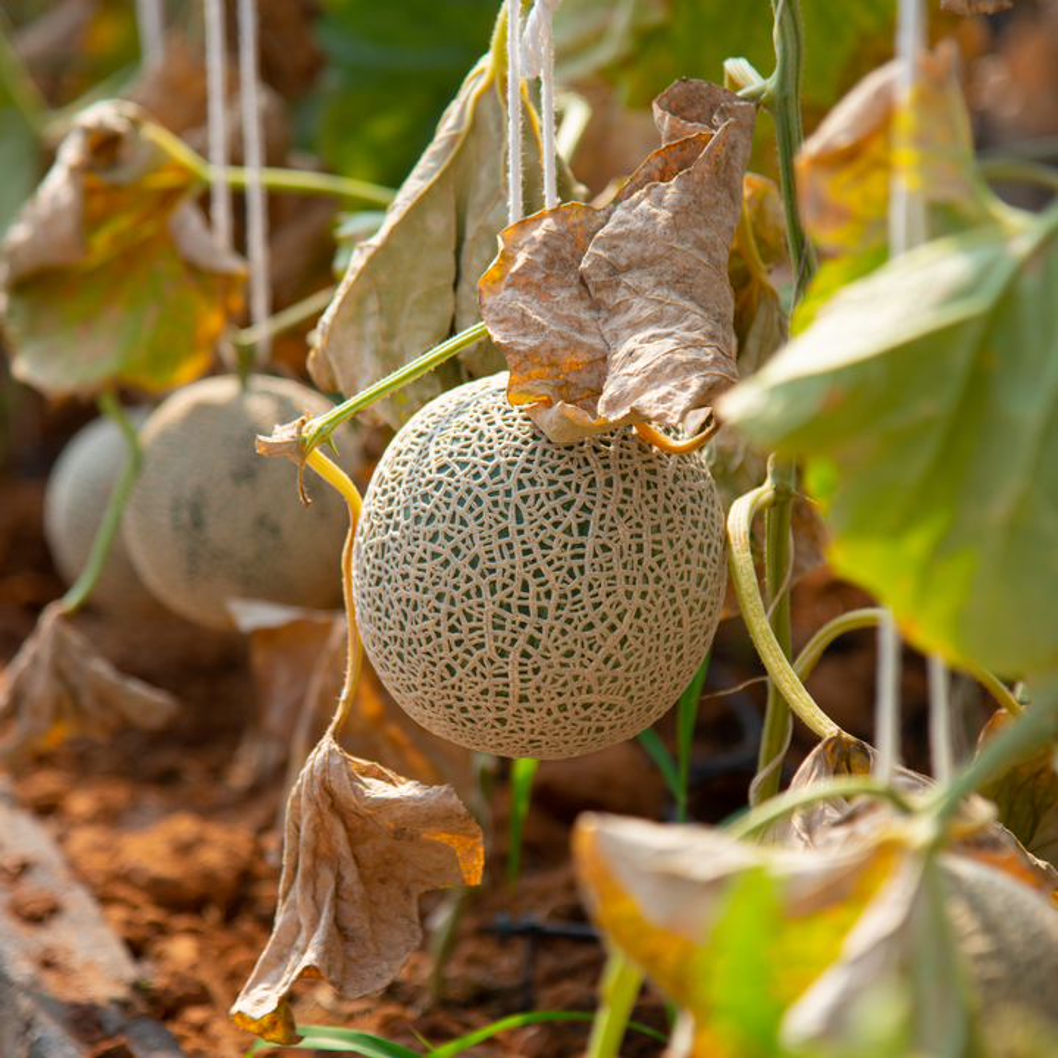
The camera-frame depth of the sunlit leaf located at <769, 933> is 50.1 cm.
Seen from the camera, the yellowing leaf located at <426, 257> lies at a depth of 76.8 cm.
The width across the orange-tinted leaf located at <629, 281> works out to 9.0 cm.
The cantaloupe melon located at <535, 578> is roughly 13.8 cm across.
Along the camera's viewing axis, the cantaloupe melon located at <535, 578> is 63.5 cm out.
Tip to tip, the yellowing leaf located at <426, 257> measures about 15.7 cm.
